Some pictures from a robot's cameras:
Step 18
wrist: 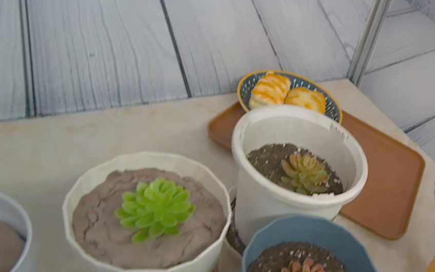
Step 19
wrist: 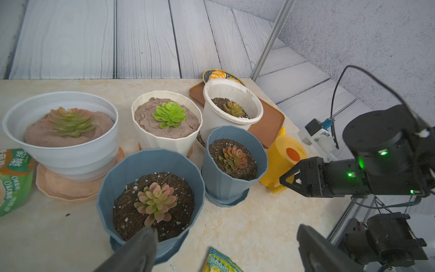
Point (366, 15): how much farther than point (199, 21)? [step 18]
14 cm

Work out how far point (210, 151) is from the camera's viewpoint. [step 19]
34 cm

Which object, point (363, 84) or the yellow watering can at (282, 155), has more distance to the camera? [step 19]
Point (363, 84)

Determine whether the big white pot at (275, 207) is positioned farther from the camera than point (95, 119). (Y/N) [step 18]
N

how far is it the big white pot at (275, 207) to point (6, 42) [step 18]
41 cm

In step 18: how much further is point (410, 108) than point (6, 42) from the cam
18 cm

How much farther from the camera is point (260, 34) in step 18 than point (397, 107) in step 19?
54 cm

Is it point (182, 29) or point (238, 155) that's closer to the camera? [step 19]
Point (238, 155)

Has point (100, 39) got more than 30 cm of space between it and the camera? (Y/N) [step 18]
Y

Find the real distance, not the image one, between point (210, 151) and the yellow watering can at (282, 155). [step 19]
17 cm

